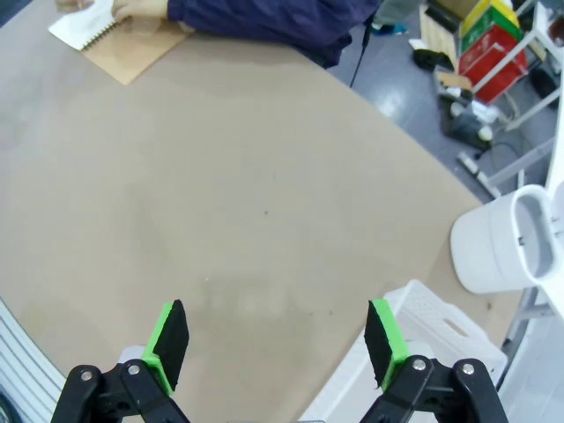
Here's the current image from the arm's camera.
The range from the camera to point (x=67, y=393) is 7.1 cm.
Between the notebook near (x=133, y=48) and point (x=121, y=325), the one closer to the camera is point (x=121, y=325).
Between point (x=153, y=70) and point (x=242, y=372), the one that lies farther from the camera is point (x=153, y=70).
The z-distance from the camera to point (x=37, y=58) is 41.5 cm.
A straight line from point (x=242, y=372) to the notebook near (x=133, y=48) would be 52.1 cm long.
The depth at point (x=206, y=111) is 43.7 cm.
In the real scene, point (x=121, y=325) and point (x=206, y=111) are separated by 31.4 cm, point to point.
